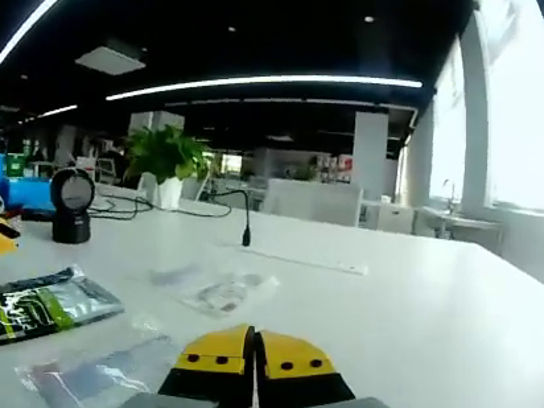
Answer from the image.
Q: Which of the two, the scanner located at [71, 206] or the plant located at [168, 152], is further from the camera?
(a) the scanner
(b) the plant
A: b
Q: If I'm looking through this camera, how far away is point [353, 258]?
(a) 28.6 cm
(b) 6.8 cm
(c) 58.7 cm
(d) 13.9 cm
A: c
Q: Give me the range from the camera to the black-and-green packet located at [44, 303].
(a) 27.0 cm
(b) 38.2 cm
(c) 19.1 cm
A: c
Q: Depth to point [200, 316], please.
(a) 12.9 cm
(b) 57.2 cm
(c) 27.2 cm
A: c
Q: Could you estimate how far point [464, 31] is from the camera?
(a) 390.9 cm
(b) 188.1 cm
(c) 90.5 cm
A: b
Q: depth from camera for point [374, 218]
(a) 621.5 cm
(b) 305.4 cm
A: b
Q: Which one is more distant from the lens: point [77, 15] or point [394, 127]?
(a) point [394, 127]
(b) point [77, 15]
A: a
